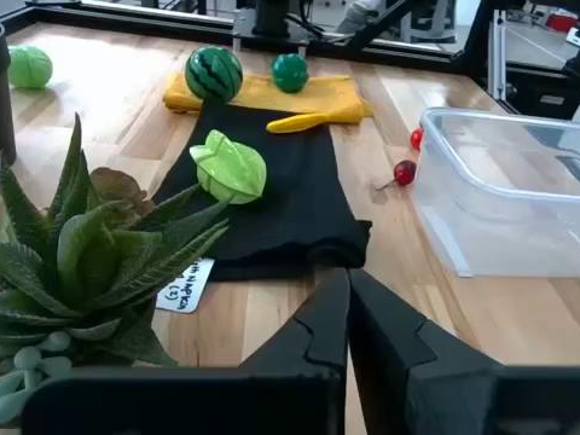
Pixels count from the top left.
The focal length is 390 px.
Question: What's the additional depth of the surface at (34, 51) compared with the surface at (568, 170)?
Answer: About 4.7 inches.

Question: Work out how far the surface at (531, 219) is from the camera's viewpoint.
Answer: About 9.4 inches.

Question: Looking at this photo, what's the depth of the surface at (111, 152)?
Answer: About 14.4 inches.

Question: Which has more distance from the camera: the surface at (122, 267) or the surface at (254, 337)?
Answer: The surface at (254, 337).

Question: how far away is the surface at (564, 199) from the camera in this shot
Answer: About 8.7 inches.

